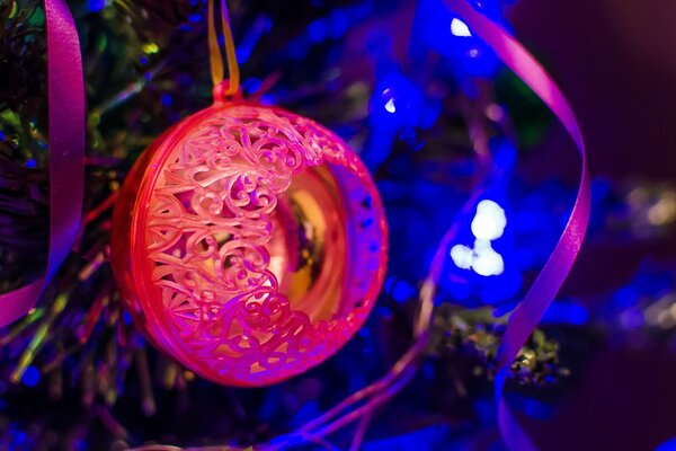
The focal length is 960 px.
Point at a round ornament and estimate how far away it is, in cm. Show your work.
Location: (249, 242)
Opposite edges: (218, 89), (272, 382)
Apparent size = √((272 - 218)² + (382 - 89)²) = 298 px
Physical size ≈ 8.6 cm
Distance from the camera = focal length · physical size / apparent size = 960 · 8.6 / 298 = 27.7 cm
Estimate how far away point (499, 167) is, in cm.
36.1
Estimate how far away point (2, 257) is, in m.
0.296
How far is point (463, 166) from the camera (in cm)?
36.0
